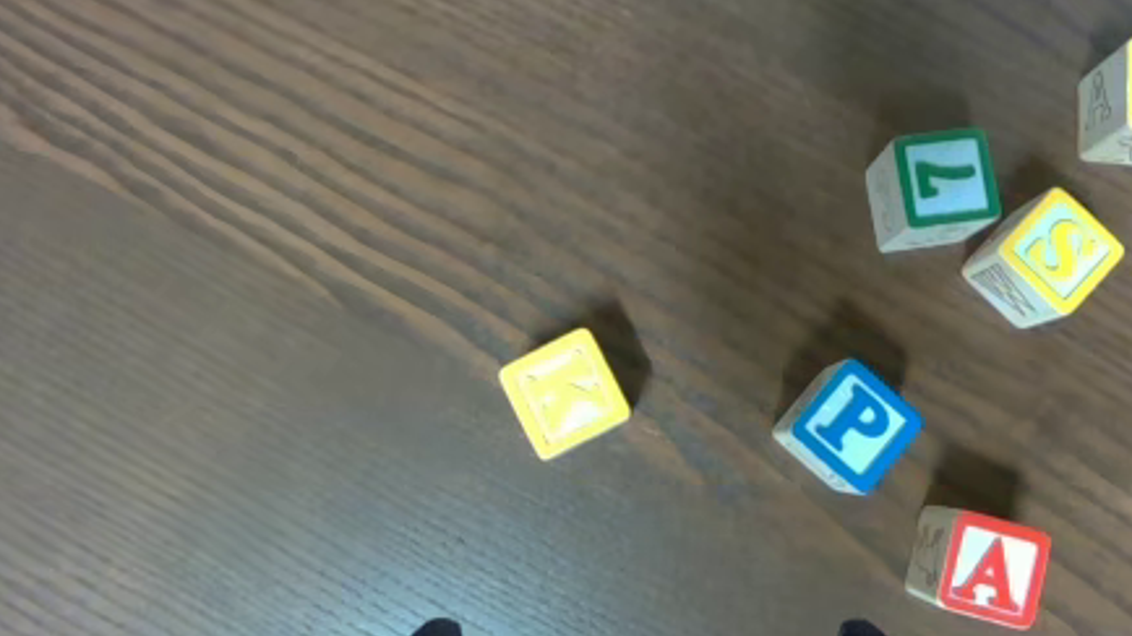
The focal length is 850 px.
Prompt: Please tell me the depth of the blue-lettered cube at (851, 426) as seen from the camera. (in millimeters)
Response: 251

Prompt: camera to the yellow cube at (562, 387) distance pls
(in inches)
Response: 9.8

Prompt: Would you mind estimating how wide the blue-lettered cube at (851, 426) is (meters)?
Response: 0.032

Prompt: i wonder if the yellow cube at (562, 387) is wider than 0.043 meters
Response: No

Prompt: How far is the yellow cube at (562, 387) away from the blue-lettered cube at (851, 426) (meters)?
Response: 0.086

